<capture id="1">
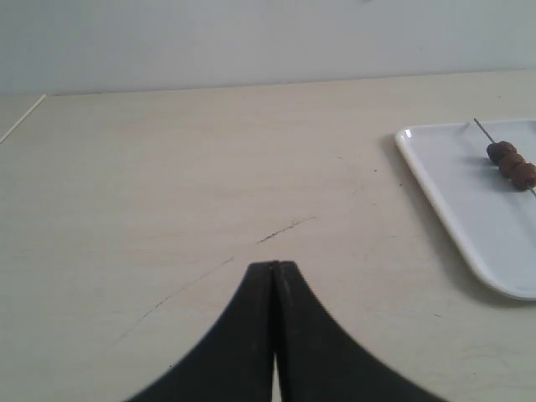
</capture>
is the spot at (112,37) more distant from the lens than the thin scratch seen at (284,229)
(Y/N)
Y
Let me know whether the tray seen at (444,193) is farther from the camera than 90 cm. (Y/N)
N
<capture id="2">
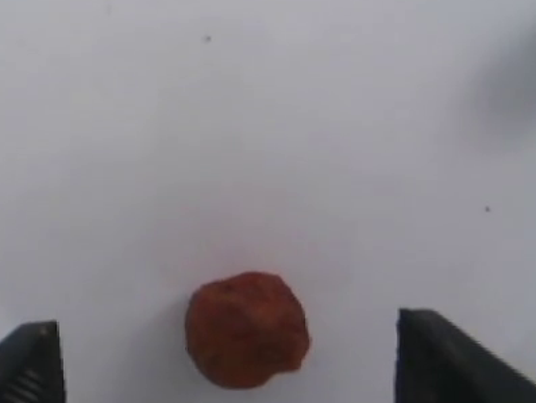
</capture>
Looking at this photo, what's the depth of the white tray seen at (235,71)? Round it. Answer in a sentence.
Relative to the camera, the white tray seen at (235,71) sits at a depth of 14 cm.
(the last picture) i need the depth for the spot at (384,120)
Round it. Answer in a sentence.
The distance between the lens and the spot at (384,120) is 14 cm.
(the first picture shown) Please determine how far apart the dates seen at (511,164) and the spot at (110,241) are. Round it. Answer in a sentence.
The dates seen at (511,164) and the spot at (110,241) sit about 40 cm from each other.
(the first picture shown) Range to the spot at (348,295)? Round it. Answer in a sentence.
The camera's distance to the spot at (348,295) comes out to 32 cm.
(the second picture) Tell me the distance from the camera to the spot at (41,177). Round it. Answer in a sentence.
Seen from the camera, the spot at (41,177) lies at a depth of 14 cm.
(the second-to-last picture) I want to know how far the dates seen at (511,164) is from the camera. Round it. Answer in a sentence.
The range from the camera to the dates seen at (511,164) is 42 cm.
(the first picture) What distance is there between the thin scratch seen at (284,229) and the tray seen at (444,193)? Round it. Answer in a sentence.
distance from the thin scratch seen at (284,229) to the tray seen at (444,193) is roughly 17 cm
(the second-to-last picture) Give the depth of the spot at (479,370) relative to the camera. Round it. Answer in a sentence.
The camera depth at the spot at (479,370) is 27 cm.
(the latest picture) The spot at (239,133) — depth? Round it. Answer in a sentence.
Along the camera's viewing axis, the spot at (239,133) is 14 cm out.
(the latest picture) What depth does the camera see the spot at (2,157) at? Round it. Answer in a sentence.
The range from the camera to the spot at (2,157) is 14 cm.
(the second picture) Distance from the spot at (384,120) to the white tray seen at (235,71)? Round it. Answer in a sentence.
Measured point to point, the white tray seen at (235,71) and the spot at (384,120) are 3 cm apart.
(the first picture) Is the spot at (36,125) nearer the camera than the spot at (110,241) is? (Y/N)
N
